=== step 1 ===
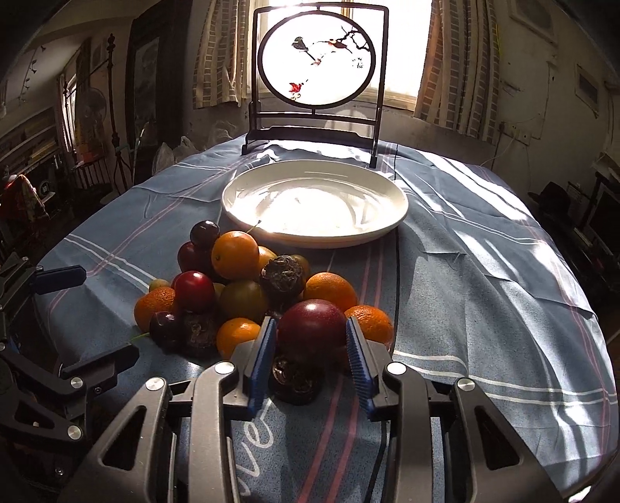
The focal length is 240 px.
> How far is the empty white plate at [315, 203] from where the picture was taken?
Roughly 33.5 cm.
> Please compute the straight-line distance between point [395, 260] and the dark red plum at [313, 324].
Roughly 16.0 cm.
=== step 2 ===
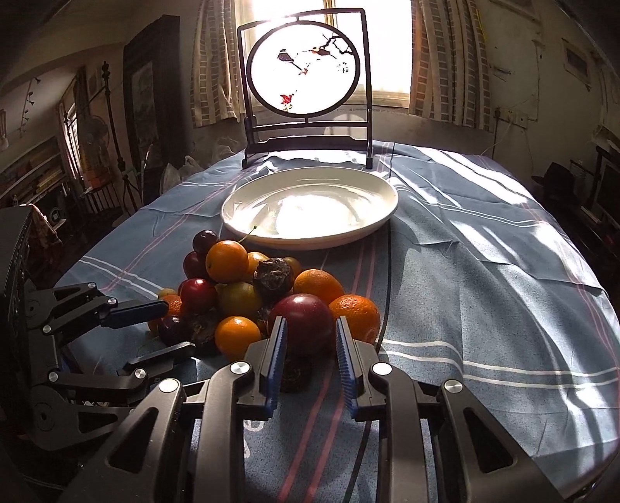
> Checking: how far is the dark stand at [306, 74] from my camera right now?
Roughly 48.1 cm.
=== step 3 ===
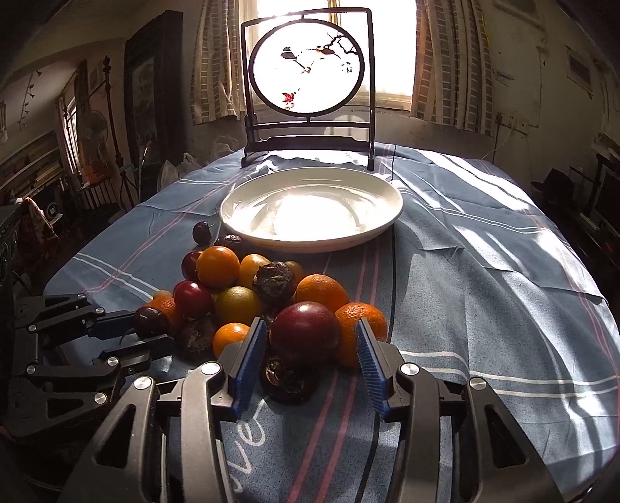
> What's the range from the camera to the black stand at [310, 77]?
Roughly 48.1 cm.
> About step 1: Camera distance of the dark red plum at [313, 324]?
Roughly 12.5 cm.
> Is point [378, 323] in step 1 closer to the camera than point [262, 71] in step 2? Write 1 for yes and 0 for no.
1
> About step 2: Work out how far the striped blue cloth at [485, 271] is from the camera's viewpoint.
Roughly 20.4 cm.
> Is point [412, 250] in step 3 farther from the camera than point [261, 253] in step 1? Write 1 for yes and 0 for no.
1
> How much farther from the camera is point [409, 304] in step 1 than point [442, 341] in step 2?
5.3 cm.
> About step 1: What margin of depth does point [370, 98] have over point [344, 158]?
Roughly 44.5 cm.
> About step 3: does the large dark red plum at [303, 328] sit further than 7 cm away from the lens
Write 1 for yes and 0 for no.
1
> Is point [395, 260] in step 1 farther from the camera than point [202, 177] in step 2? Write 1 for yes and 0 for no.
0
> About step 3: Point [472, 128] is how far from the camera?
Roughly 79.2 cm.
